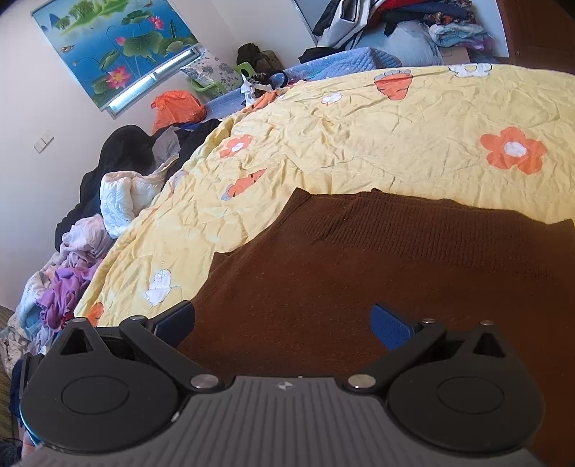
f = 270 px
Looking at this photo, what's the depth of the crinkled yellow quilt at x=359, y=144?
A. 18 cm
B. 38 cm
B
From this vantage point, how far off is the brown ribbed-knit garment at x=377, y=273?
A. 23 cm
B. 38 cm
A
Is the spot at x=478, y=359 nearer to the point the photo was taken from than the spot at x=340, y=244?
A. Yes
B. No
A
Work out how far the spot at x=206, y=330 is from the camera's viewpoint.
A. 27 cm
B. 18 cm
A
